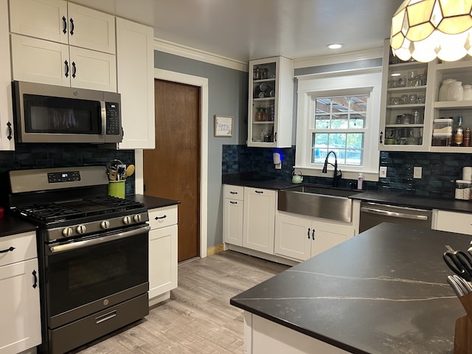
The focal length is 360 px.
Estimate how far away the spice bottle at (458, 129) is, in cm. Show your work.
Opposite edges: (460, 115), (457, 146)
Real span ≈ 26.7 cm
Span in pixels = √((460 − 457)² + (146 − 115)²) = 31 px
Depth = focal length × real span / span in pixels = 360 × 26.7 / 31 = 310.1 cm
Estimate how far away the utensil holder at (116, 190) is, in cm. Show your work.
Opposite edges: (122, 179), (122, 198)
Real span ≈ 16.0 cm
Span in pixels = 198 − 179 = 19 px
Depth = focal length × real span / span in pixels = 360 × 16.0 / 19 = 303.2 cm
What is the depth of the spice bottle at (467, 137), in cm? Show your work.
Opposite edges: (467, 127), (467, 146)
Real span ≈ 17.1 cm
Span in pixels = 146 − 127 = 19 px
Depth = focal length × real span / span in pixels = 360 × 17.1 / 19 = 324.0 cm
